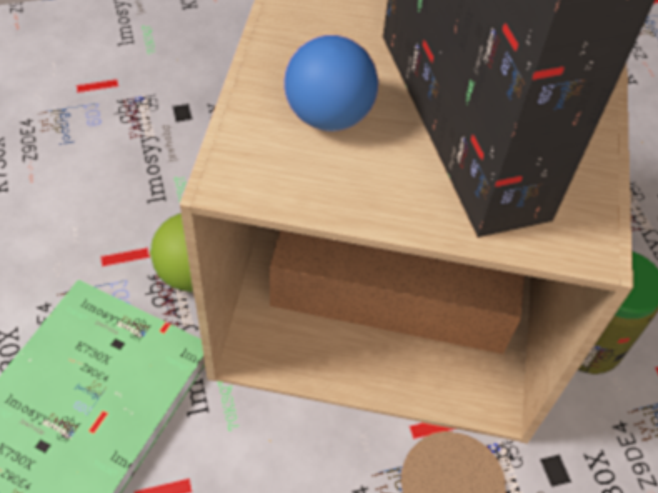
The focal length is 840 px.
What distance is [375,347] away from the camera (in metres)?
0.81

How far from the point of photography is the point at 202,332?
712 mm

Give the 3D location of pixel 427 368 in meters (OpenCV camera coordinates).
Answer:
(0.094, 0.117, 0.801)

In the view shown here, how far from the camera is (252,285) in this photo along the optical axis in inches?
33.19

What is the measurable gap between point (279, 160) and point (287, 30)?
0.445 feet

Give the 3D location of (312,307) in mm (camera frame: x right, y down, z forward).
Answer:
(-16, 59, 814)

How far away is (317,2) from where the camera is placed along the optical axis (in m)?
0.69

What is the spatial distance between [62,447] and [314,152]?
13.83 inches

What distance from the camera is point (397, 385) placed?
2.589 feet

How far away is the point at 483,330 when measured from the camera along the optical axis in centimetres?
78.5

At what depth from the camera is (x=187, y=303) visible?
2.743ft

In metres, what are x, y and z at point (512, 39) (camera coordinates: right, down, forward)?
(0.099, -0.112, 0.453)

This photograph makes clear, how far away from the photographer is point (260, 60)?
647 millimetres

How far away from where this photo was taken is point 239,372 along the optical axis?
0.79 meters
